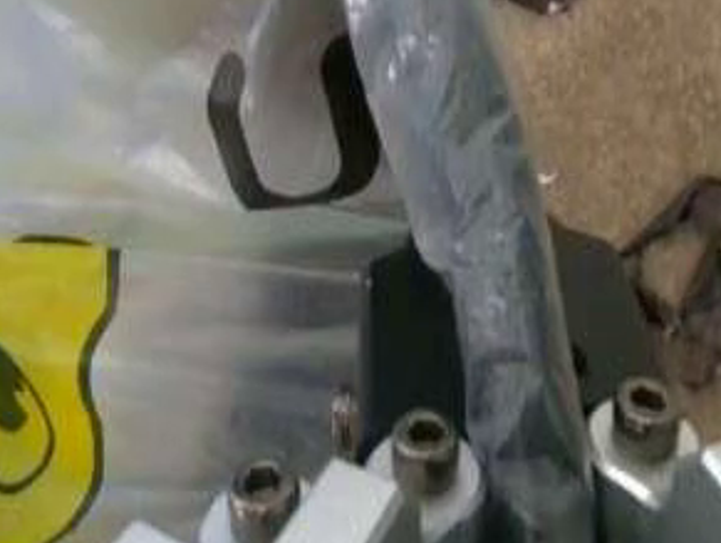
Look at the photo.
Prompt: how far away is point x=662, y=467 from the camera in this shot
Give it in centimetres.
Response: 9.0

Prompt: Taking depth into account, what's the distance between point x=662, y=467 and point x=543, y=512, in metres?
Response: 0.014

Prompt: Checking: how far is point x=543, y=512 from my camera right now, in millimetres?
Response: 88

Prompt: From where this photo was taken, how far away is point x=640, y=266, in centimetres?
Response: 35.2

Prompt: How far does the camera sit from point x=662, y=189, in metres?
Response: 0.354

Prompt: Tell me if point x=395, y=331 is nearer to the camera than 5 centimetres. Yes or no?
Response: no

